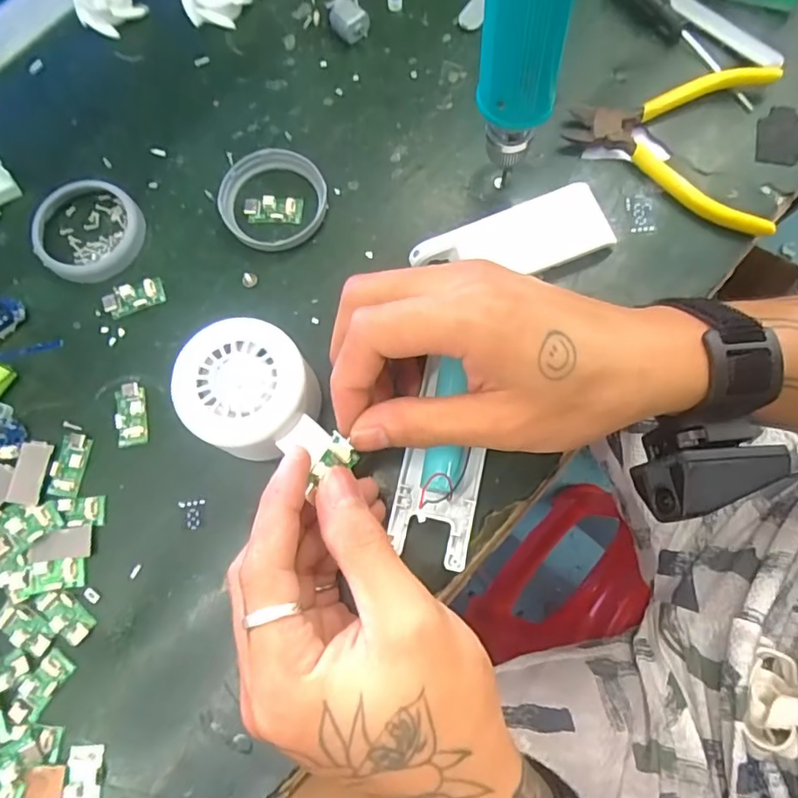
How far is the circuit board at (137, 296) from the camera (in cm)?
30.7
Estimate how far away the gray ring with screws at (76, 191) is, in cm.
31.3
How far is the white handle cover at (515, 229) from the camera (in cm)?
30.1
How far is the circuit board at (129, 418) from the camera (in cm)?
29.1
